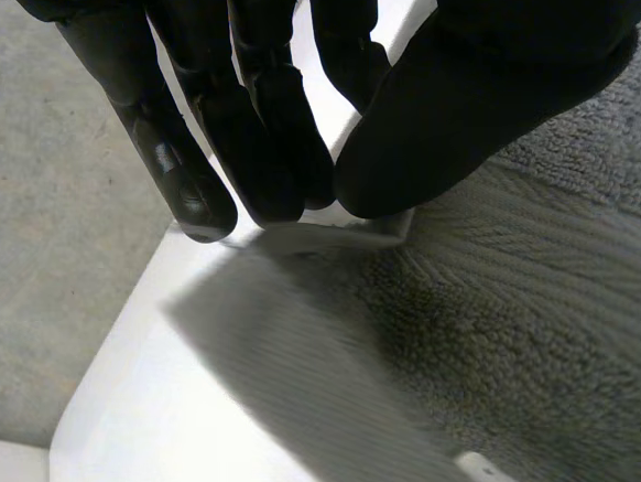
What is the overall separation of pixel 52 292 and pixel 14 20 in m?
0.34

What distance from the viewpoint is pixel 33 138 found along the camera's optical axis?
0.54 m

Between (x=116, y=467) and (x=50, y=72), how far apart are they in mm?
469

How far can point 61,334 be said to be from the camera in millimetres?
585

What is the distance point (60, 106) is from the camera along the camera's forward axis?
54.8 centimetres

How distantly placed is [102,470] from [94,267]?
26.7cm

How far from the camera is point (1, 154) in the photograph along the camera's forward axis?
0.52 metres

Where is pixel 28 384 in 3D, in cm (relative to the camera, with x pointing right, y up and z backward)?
(-38.8, -19.0, -57.3)

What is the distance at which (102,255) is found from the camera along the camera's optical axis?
1.965ft

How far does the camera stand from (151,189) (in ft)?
2.04

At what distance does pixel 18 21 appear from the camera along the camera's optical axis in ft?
1.69

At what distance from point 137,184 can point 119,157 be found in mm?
43

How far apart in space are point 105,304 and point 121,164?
0.20 metres

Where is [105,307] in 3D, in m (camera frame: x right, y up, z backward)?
(-0.304, -0.093, -0.610)

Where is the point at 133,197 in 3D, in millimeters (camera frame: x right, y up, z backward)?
(-264, 61, -610)

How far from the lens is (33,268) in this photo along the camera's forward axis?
55.7 cm

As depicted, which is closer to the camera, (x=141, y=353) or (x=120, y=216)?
(x=141, y=353)

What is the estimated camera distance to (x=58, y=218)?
565mm
